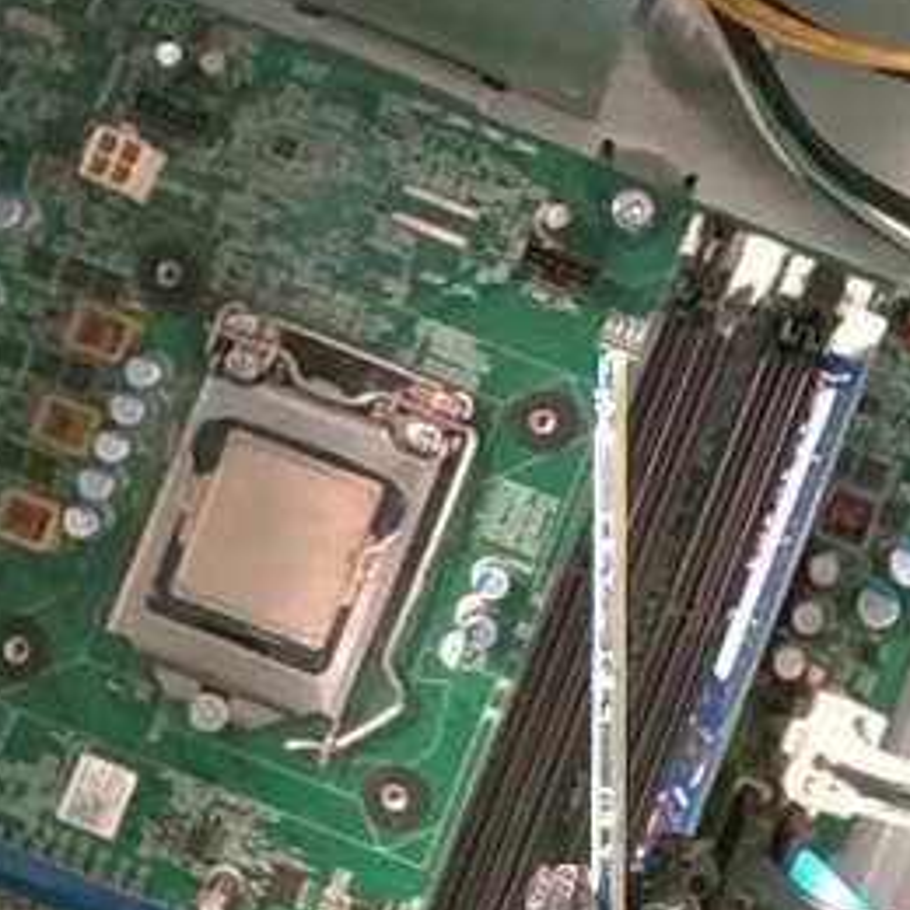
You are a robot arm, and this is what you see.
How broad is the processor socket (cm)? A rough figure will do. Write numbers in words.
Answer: Five centimetres
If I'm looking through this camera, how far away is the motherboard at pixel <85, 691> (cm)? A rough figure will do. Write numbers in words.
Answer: Twenty-six centimetres
